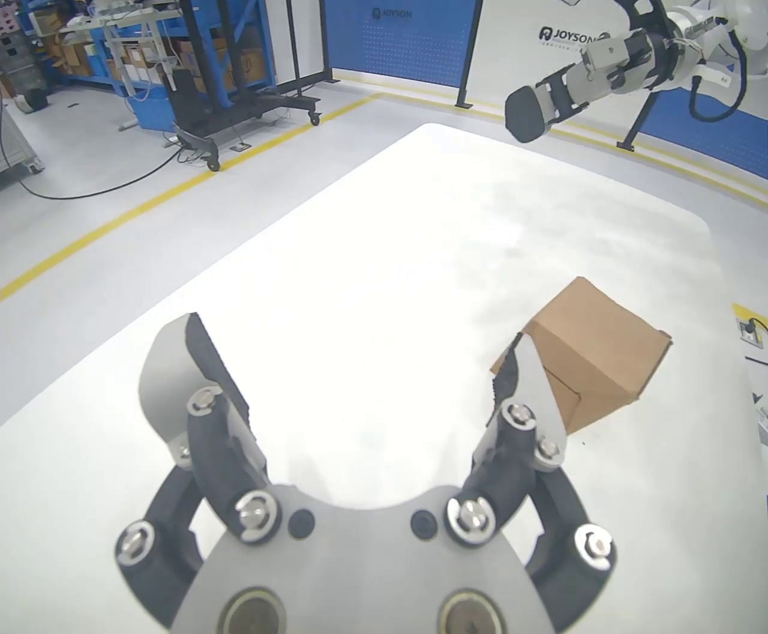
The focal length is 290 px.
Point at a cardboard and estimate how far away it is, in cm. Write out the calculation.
Position in the image: (601, 355)
Edge pixels: (546, 305), (633, 400)
Size in pixels = √((633 - 546)² + (400 - 305)²) = 129 px
True size ≈ 8.5 cm
Distance from the camera = focal length · true size / size in pixels = 290 · 8.5 / 129 = 19.1 cm
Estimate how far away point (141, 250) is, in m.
1.303
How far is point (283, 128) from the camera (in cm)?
220.7
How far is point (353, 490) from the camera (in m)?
0.204
